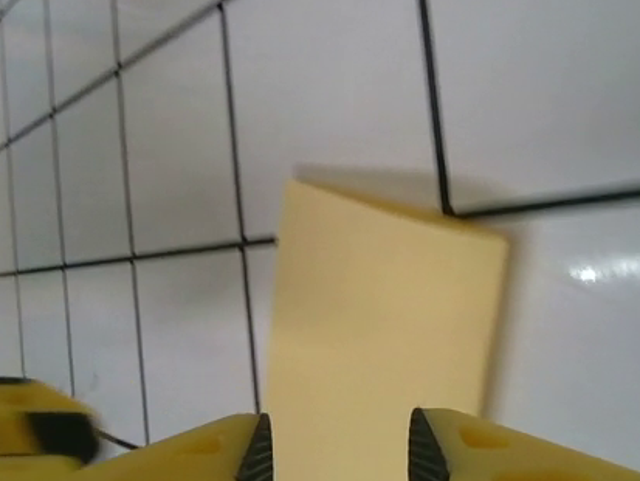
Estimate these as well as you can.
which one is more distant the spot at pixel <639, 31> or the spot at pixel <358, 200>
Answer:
The spot at pixel <358, 200>
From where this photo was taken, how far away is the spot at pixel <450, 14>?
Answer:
~167 millimetres
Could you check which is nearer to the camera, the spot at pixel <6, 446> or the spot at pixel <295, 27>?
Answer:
The spot at pixel <6, 446>
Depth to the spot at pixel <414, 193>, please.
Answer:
~181 millimetres
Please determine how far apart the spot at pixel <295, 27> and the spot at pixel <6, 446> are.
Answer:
~165 millimetres
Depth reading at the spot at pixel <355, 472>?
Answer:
~206 millimetres
